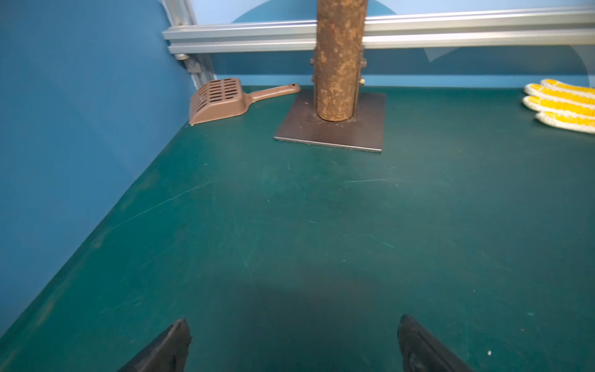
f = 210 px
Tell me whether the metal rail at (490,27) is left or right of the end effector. The metal rail at (490,27)? right.
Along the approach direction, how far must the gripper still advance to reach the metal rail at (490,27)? That'd be 277 mm.
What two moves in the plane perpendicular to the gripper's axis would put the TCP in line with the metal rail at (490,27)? It's 261 mm right and 146 mm up.
